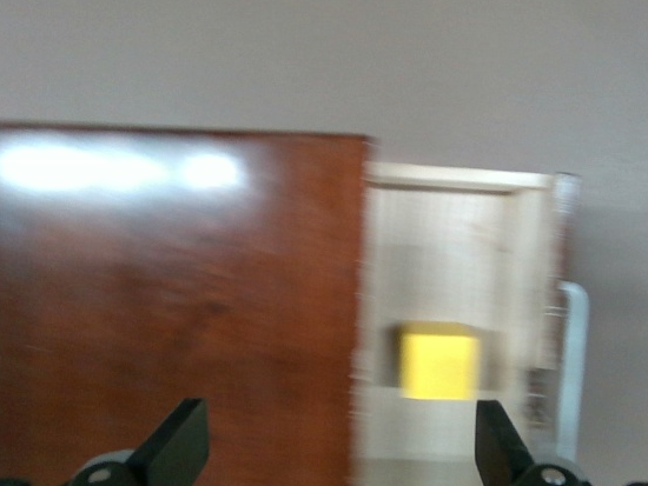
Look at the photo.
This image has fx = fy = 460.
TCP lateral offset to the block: right by 6.3 cm
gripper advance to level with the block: 18.8 cm
